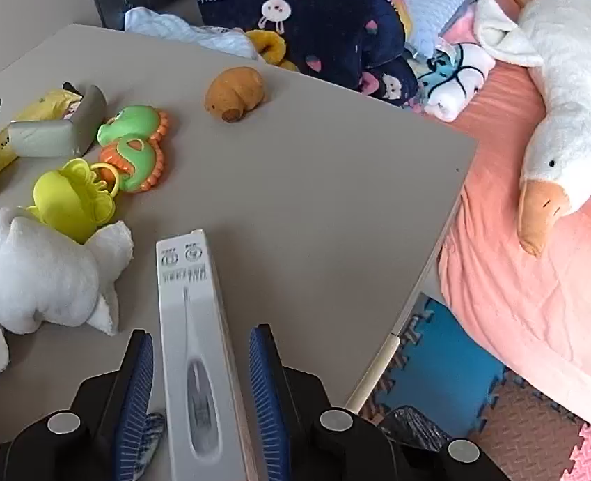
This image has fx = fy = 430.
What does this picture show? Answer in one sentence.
A black two-jawed gripper is positioned around a long white box on a grey tabletop scattered with small toys, beside a pink-covered surface with a white duck-like plush on it.

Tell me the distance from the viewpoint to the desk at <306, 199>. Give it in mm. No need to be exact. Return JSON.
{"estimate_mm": 261}

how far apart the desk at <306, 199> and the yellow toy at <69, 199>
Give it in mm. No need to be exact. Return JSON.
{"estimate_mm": 143}

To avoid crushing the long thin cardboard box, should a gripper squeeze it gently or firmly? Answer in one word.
Gently

